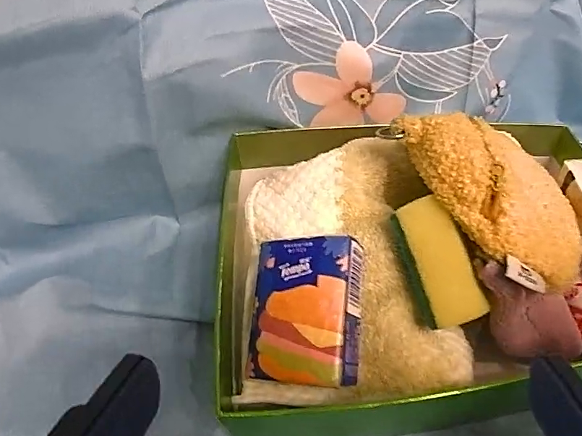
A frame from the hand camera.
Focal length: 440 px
<question>What's the spatial distance between the round fuzzy yellow plush @ (526, 220) and the blue flowered cloth @ (16, 77) (centimetres)?</question>
<answer>approx 31.2 cm</answer>
<question>What is the depth value of the blue flowered cloth @ (16, 77) (centimetres)?</question>
<answer>Approximately 21.4 cm.</answer>
<question>Any idea how wide the yellow sponge @ (429, 246) is (centimetres)?</question>
<answer>3.1 cm</answer>
<question>How long is the yellow sponge @ (429, 246) in reality (centimetres)?</question>
<answer>About 6.2 cm.</answer>
